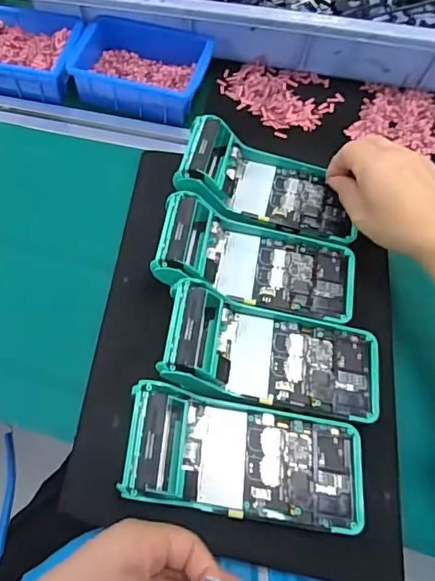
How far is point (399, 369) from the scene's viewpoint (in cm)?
43.2

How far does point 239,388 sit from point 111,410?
106mm

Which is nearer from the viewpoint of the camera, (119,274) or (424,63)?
(119,274)

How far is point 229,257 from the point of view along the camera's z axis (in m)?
0.44

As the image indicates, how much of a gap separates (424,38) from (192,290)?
34.2cm

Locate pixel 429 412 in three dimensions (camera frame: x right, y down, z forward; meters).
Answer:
(0.165, 0.095, 0.429)

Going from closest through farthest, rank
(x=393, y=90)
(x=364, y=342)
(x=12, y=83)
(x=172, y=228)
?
(x=172, y=228) → (x=364, y=342) → (x=12, y=83) → (x=393, y=90)

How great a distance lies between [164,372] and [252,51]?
0.38 m

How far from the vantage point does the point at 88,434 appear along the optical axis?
0.38 metres

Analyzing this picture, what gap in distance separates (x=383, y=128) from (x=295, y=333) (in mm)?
258

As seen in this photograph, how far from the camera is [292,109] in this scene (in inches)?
20.13

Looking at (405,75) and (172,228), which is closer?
(172,228)

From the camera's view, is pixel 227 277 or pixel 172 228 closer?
pixel 172 228

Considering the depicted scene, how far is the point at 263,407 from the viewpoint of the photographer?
38.8cm

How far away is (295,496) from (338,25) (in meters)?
0.43

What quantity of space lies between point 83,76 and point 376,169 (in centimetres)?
31.2

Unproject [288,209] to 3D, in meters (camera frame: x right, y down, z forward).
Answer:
(0.062, -0.080, 0.456)

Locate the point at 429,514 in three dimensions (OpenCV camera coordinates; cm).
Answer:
(14.8, 16.1, 39.6)

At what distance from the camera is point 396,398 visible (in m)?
0.43

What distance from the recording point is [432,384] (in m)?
0.44

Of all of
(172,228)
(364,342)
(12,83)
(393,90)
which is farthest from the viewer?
(393,90)

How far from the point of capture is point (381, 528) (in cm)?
37.6

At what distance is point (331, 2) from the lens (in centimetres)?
57.3
